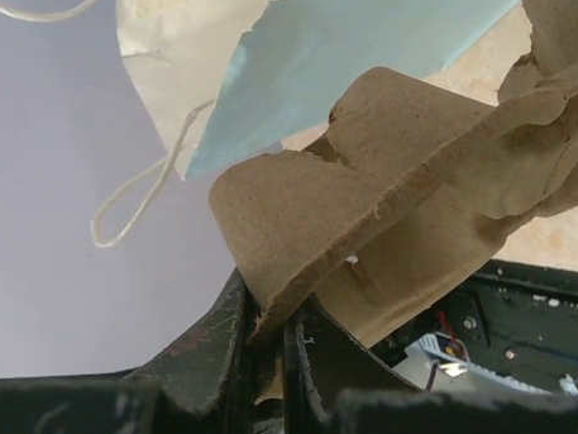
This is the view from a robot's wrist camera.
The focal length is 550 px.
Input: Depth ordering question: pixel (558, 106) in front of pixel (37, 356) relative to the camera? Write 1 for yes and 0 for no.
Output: 1
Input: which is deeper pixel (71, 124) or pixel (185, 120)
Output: pixel (71, 124)
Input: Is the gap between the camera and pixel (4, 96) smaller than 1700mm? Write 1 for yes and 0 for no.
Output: 1
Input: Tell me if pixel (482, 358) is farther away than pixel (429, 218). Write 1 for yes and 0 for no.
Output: 1
